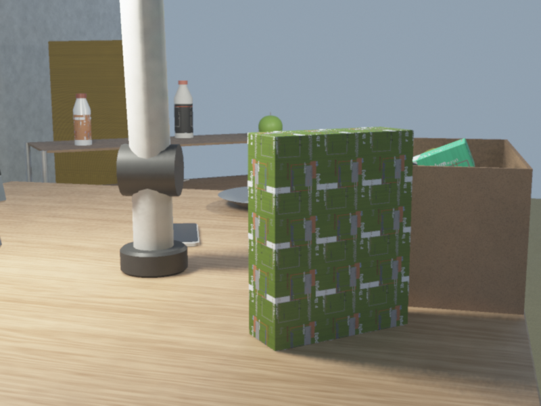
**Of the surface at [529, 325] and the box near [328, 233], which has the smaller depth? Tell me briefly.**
The box near [328, 233], I think.

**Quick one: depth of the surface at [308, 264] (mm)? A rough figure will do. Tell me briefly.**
736 mm.

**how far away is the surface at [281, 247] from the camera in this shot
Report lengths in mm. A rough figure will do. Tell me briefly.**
Looks like 718 mm.

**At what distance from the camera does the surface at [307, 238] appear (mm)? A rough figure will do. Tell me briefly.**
Somewhere near 730 mm.

